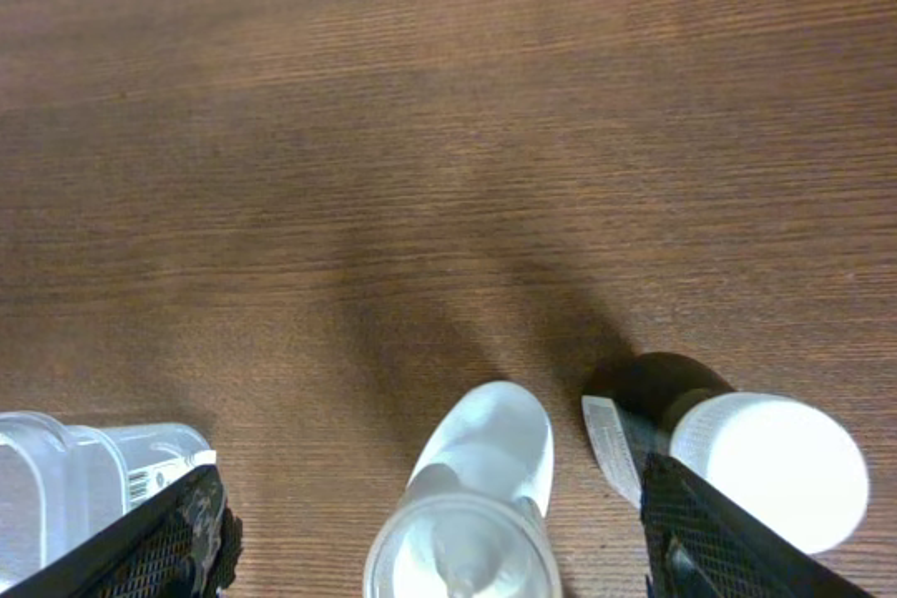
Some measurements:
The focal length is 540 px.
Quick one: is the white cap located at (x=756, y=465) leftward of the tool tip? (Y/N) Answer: N.
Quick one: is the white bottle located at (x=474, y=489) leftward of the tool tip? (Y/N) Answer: N.
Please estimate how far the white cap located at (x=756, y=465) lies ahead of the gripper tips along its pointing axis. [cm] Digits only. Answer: 1.0
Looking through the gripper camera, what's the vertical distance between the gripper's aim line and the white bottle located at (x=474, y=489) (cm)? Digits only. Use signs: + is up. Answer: +0.5
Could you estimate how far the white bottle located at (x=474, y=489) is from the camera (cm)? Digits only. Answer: 8.9
